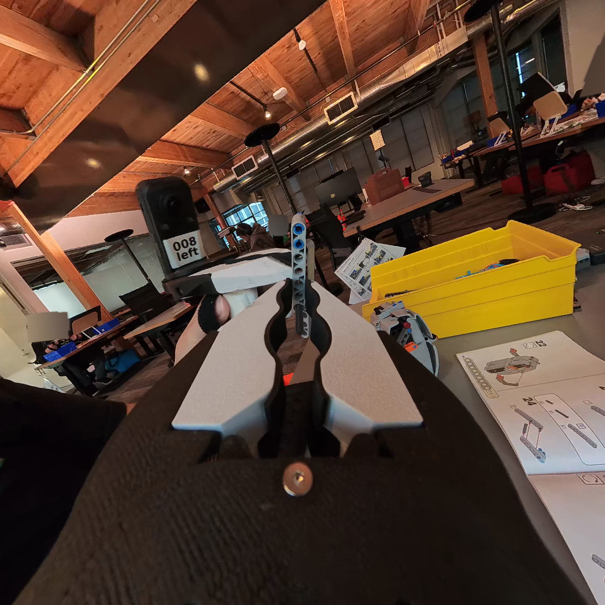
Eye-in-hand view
The distance between the camera and the point at (229, 29) comes out to 2.24 metres.
The distance from the point at (421, 222) to the point at (20, 164) is 5.56 metres.
In camera coordinates, the point at (322, 328) has a depth of 0.10 metres.
The camera sees the point at (1, 50) at a depth of 2.35 metres.
